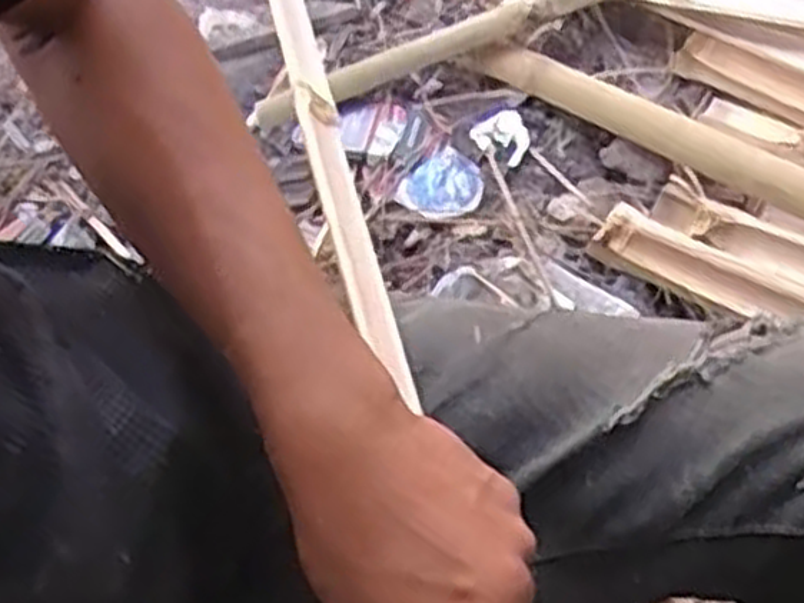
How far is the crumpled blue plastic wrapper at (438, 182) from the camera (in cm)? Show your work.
Opposite edges: (472, 161), (418, 214)
True size ≈ 6.4 cm
Size in pixels = √((472 - 418)² + (214 - 161)²) = 76 px
Focal length ≈ 1060 px
Depth = focal length × true size / size in pixels = 1060 × 6.4 / 76 = 89.3 cm
